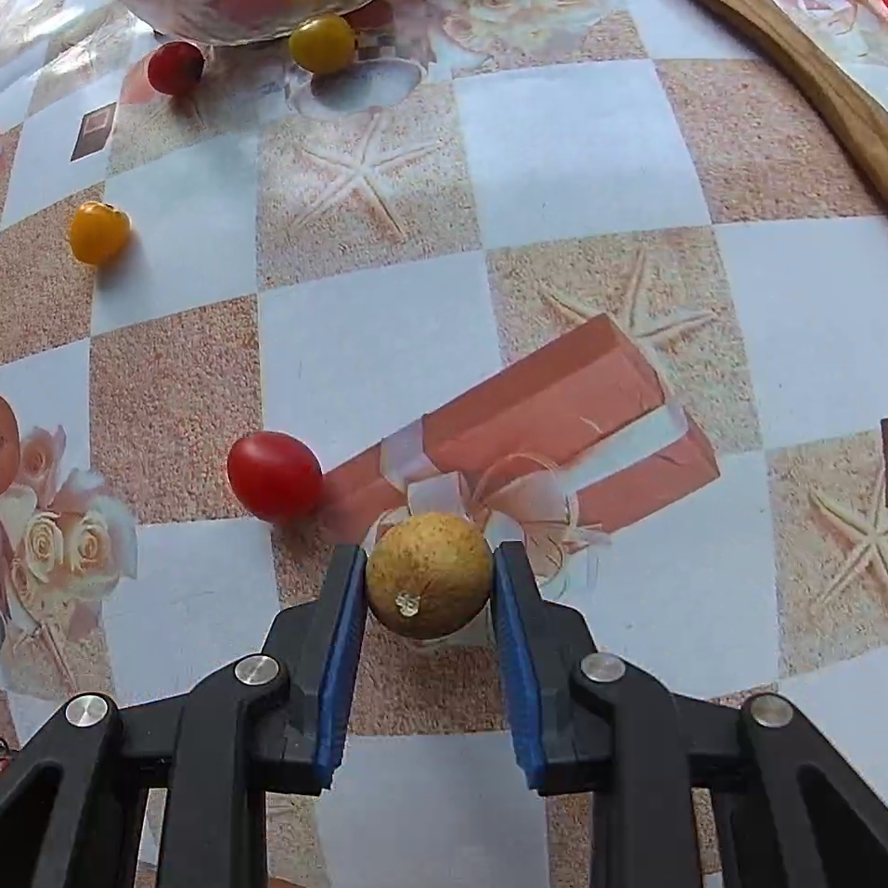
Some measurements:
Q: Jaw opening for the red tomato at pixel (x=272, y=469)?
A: 2.3 centimetres
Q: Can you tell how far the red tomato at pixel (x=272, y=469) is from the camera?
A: 13.1 centimetres
